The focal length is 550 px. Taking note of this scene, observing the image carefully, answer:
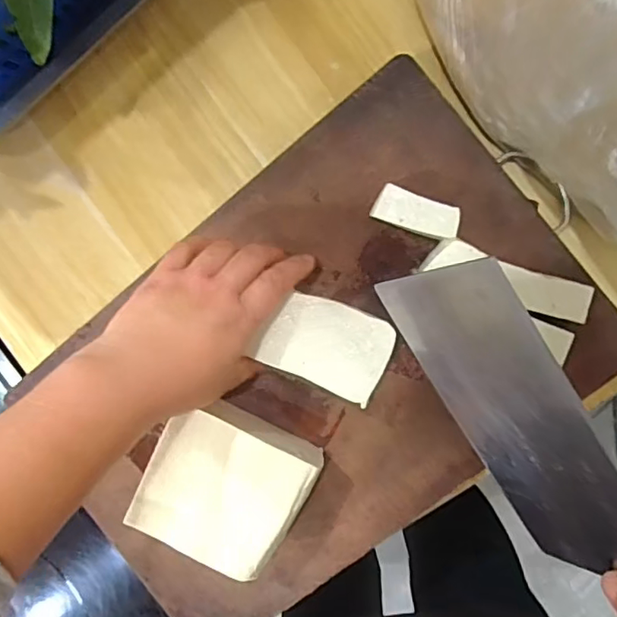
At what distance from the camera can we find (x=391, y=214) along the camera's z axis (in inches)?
16.49

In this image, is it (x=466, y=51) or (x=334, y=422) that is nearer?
(x=466, y=51)

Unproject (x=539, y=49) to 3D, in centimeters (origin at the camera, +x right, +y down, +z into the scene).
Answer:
(14.2, -16.0, 35.5)

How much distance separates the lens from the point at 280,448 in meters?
0.40

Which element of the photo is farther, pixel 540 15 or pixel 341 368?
pixel 341 368

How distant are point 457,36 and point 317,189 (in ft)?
0.48

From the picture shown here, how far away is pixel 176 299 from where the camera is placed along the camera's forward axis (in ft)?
1.18

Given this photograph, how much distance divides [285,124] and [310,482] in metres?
0.29

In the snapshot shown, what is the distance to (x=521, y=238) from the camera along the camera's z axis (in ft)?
1.43

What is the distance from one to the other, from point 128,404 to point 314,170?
0.24m

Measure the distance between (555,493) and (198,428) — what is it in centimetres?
24.1

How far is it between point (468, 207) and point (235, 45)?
0.24 meters

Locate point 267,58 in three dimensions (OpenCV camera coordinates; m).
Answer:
(-0.036, -0.211, 0.471)

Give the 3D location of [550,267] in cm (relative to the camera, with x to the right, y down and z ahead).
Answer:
(18.6, -3.2, 43.7)

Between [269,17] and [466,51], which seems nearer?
[466,51]

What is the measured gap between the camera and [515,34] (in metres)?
0.36

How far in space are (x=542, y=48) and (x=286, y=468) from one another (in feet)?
1.06

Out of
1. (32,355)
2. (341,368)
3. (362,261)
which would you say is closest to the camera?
(341,368)

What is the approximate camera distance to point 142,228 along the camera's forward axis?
1.598ft

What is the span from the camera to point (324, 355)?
408mm

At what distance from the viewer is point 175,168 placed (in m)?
0.48

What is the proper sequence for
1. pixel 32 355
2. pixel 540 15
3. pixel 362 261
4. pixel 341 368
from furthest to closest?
pixel 32 355 > pixel 362 261 > pixel 341 368 > pixel 540 15

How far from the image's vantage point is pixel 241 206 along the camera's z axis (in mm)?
450
